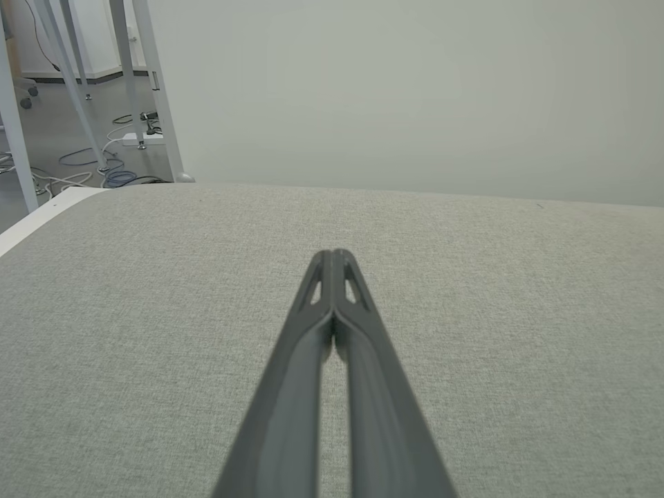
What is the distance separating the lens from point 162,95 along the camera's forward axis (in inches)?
25.30

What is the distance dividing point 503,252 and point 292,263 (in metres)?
0.211

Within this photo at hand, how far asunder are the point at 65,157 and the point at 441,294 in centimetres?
178.9

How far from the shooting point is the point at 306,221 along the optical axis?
380 mm

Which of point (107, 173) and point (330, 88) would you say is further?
point (107, 173)

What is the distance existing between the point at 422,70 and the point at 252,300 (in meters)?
0.507

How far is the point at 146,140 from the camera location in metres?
1.587

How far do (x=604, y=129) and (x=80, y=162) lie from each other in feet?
5.851

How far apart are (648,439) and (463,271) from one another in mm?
165

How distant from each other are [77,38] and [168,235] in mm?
3105

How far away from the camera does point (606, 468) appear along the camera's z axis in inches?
7.58

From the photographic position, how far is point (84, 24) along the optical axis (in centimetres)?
236.1

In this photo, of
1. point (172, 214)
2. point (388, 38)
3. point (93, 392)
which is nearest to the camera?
point (93, 392)

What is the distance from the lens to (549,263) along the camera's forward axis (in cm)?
33.3

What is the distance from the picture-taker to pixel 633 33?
19.86 inches

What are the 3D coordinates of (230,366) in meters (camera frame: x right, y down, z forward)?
(-0.070, 0.081, 0.232)

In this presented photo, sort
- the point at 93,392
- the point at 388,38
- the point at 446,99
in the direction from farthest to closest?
1. the point at 446,99
2. the point at 388,38
3. the point at 93,392

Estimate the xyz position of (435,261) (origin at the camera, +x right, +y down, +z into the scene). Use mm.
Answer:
(99, 12, 327)

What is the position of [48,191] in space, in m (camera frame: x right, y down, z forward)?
(-1.043, -0.212, 1.170)

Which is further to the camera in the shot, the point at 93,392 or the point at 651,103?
the point at 651,103

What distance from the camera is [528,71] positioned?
555 millimetres

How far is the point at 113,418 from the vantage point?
0.202 meters

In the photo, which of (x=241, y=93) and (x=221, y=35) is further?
(x=241, y=93)
